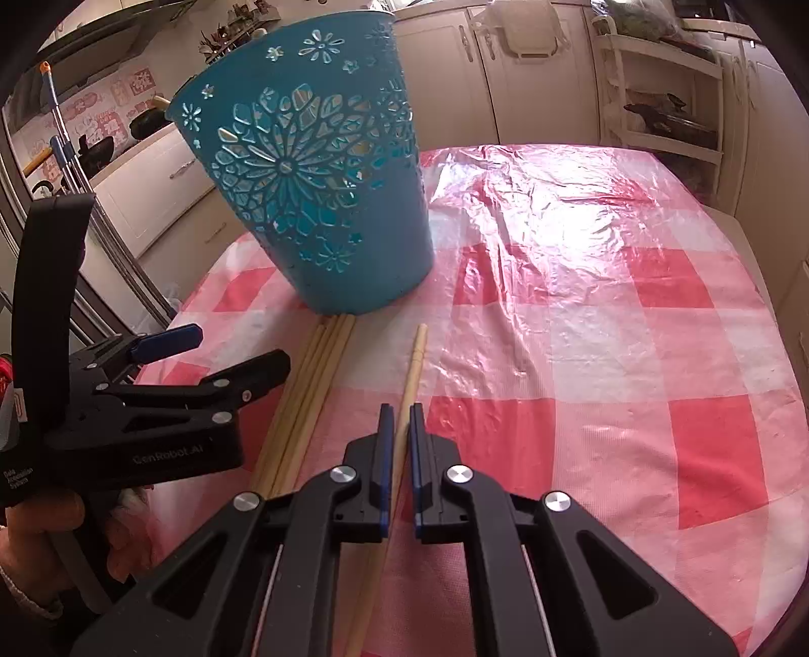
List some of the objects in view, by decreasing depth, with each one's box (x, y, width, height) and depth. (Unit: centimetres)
- white cabinet: [139, 190, 107, 112]; 94.8 cm
- blue plastic basket: [166, 11, 267, 303]; 9.9 cm

